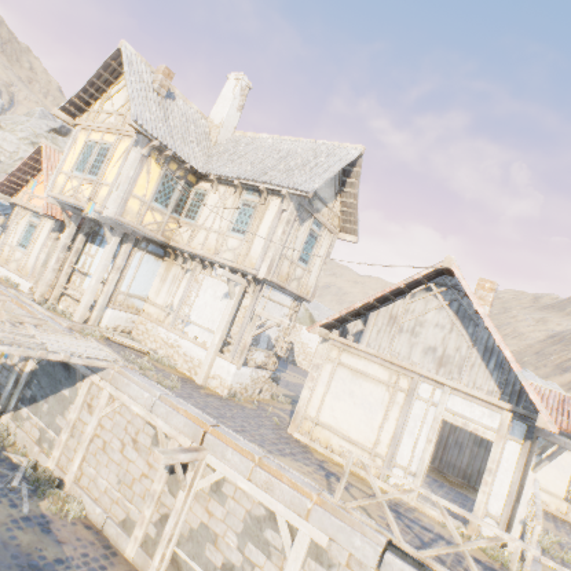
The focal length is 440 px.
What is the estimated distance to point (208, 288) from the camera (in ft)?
53.0

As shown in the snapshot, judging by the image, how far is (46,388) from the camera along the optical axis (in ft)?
43.7

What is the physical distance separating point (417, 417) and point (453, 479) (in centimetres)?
599

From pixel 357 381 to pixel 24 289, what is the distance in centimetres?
1434

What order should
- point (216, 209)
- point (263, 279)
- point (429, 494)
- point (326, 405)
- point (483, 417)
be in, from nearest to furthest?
point (429, 494) → point (483, 417) → point (326, 405) → point (263, 279) → point (216, 209)

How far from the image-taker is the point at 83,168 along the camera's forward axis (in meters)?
15.4

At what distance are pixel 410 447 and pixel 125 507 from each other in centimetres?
716

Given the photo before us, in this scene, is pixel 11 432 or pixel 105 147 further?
pixel 105 147

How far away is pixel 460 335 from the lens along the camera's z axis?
38.5 ft

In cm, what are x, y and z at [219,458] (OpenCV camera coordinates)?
(-148, 374, 1002)

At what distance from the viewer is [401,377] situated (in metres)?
12.3

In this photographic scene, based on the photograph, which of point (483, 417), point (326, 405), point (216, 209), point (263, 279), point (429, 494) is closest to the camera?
point (429, 494)

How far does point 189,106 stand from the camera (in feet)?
58.6

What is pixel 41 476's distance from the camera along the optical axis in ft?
38.9

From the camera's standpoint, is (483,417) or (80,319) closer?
(483,417)

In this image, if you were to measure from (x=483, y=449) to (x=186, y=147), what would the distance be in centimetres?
1507

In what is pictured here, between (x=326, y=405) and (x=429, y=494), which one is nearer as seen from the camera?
(x=429, y=494)

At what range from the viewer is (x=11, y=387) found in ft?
45.2

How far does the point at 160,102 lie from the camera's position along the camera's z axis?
15631 millimetres

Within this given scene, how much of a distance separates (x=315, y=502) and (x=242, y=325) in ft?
23.0

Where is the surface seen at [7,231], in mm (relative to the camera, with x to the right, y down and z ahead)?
(-13263, -2608, 20165)

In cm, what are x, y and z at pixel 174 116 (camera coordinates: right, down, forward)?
(-431, -656, 1620)

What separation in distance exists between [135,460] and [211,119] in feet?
46.2
